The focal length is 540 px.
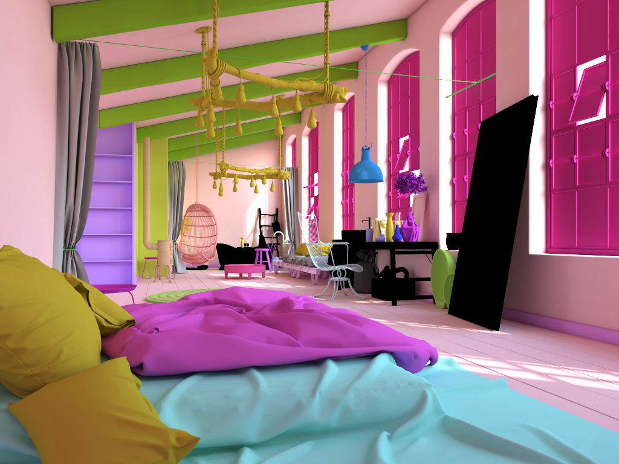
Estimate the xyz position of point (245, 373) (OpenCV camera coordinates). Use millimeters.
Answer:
(-299, 629, 2488)

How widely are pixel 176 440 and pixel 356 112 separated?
884 cm

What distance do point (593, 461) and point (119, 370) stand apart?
1.82 metres

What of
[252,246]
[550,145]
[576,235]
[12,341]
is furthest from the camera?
[252,246]

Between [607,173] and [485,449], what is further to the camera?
[607,173]

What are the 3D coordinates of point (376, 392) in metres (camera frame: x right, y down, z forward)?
(0.30, 0.69, 2.39)

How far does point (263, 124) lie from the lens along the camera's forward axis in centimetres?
1352

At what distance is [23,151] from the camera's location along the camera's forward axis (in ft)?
12.6

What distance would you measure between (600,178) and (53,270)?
4449mm

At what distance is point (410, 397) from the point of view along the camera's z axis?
2.41m

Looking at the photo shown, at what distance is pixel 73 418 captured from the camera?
1.80 m

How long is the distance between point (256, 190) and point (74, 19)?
271 inches

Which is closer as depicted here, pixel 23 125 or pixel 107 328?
pixel 107 328

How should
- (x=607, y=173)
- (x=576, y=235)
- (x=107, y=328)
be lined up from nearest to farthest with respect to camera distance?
(x=107, y=328) → (x=607, y=173) → (x=576, y=235)

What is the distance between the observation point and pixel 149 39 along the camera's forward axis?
6.18m

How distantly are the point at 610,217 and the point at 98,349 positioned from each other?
4.27m

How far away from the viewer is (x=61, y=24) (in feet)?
15.8

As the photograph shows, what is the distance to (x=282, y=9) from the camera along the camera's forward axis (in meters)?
6.30

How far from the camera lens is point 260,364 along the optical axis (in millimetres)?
2509

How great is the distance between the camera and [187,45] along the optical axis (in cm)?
671

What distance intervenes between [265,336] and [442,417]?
918 mm

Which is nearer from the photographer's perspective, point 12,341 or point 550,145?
point 12,341

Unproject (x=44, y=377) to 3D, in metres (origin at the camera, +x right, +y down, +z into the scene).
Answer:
(-1.05, 0.55, 2.11)
